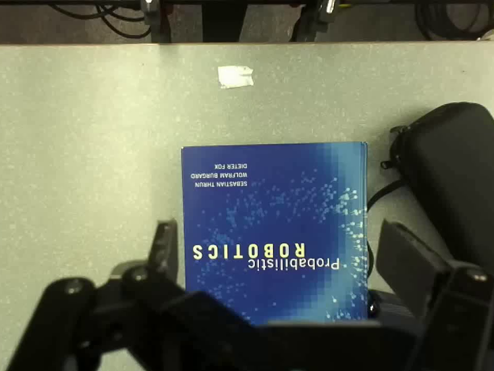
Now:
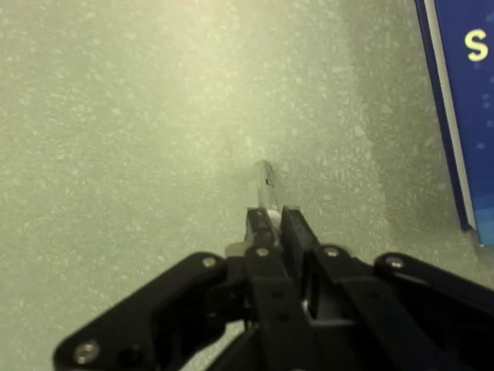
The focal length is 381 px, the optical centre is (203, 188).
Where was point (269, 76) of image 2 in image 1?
[109, 231]
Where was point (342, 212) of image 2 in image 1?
hidden
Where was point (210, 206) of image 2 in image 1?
hidden
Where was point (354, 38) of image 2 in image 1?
[155, 225]
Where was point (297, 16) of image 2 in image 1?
[129, 205]
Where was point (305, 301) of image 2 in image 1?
on the gripper
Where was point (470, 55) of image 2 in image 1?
[194, 256]
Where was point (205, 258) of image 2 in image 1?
on the gripper
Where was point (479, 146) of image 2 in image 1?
hidden
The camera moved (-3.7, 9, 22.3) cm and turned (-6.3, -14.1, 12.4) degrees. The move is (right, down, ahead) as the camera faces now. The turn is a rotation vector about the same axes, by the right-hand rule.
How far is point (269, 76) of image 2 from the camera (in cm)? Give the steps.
Same point in image 1: (109, 231)
Lens distortion: small
Corrected for the turn = (109, 231) rotated by (6.3, 14.1, -12.4) degrees = (211, 197)
Shift in y = 197 - 76 = 121 px
Pixels from centre = 197 - 188 = 9 px
Depth = (focal length * move down - pixels from centre * move ahead) / shift = (381 * 9 - 9 * 22.3) / 121 = (3429 - 200.7) / 121 = 3228.3 / 121 = 26.7 cm
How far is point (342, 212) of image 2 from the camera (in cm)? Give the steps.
Same point in image 1: hidden, so can't triangulate
Depth ~ 27.3 cm
